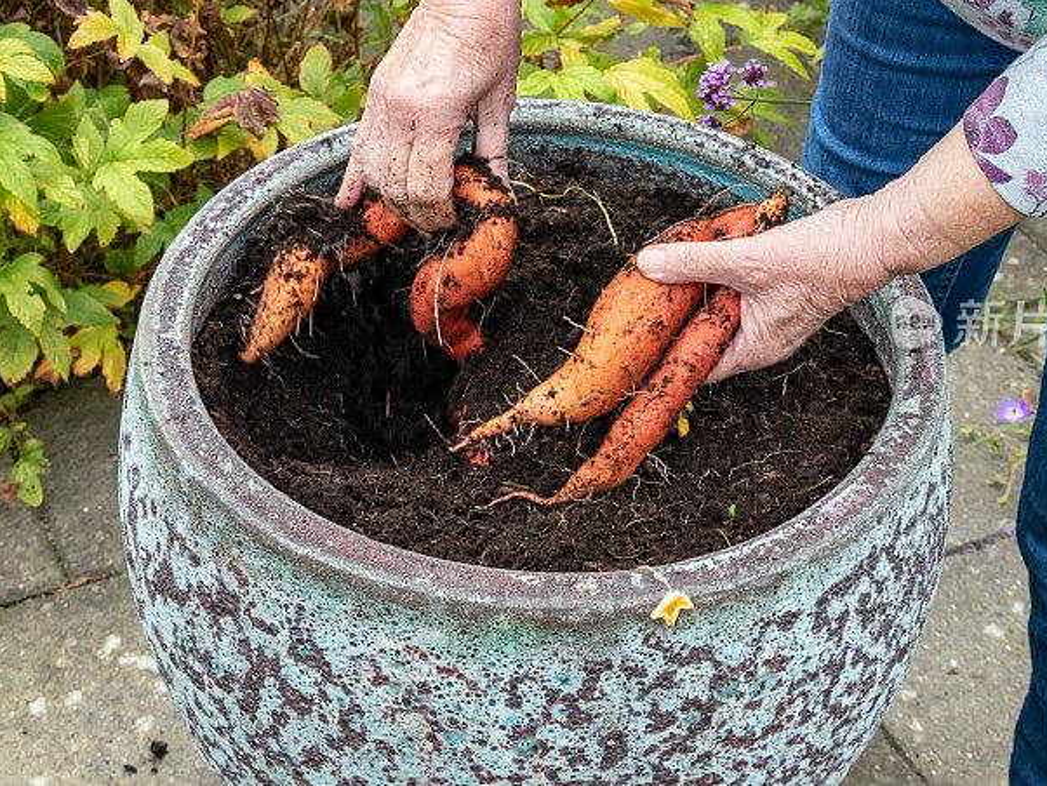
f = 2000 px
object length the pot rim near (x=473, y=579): 18 inches
